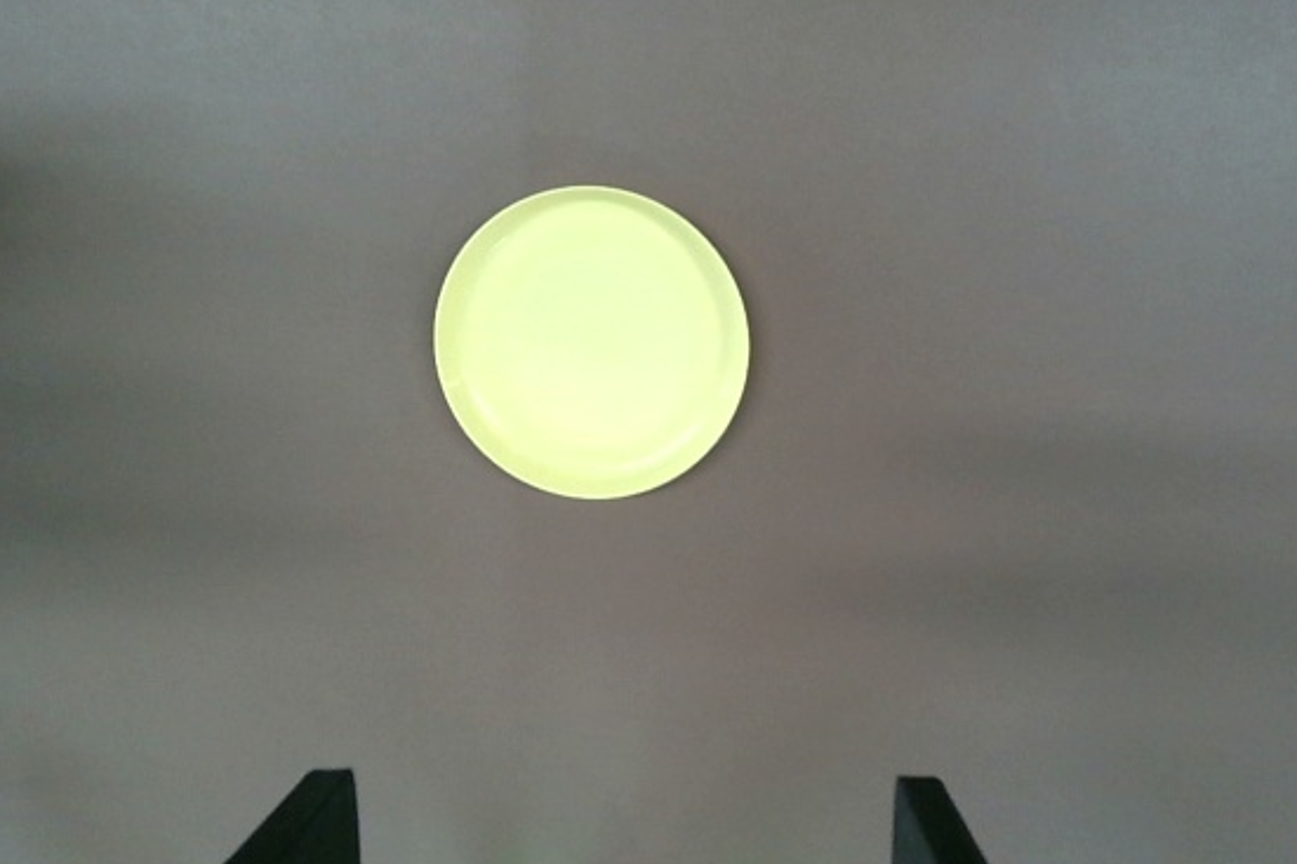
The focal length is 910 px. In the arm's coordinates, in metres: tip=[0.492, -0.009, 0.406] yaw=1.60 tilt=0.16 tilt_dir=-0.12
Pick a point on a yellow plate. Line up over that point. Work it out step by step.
Yellow plate: at (589, 344)
Where the gripper would land: (685, 385)
Gap right in the image: about -0.057 m
Gap up in the image: about 0.025 m
Image right, in the arm's axes = (cos(yaw), sin(yaw)) = (cos(1.60), sin(1.60)) = (-0.029, 1.000)
Image up, in the arm's axes = (-sin(yaw), cos(yaw)) = (-1.000, -0.029)
Move = gap right * image right + gap up * image up = -0.057 * (-0.029, 1.000) + 0.025 * (-1.000, -0.029) = (-0.023, -0.058) m
New position = tip + move = (0.492, -0.009) + (-0.023, -0.058) = (0.469, -0.067) m
Length of the move = sqrt((-0.023)^2 + (-0.058)^2) = 0.062 m
Lined up before moving (within 0.02 m)? 0.062 >= 0.02, so no
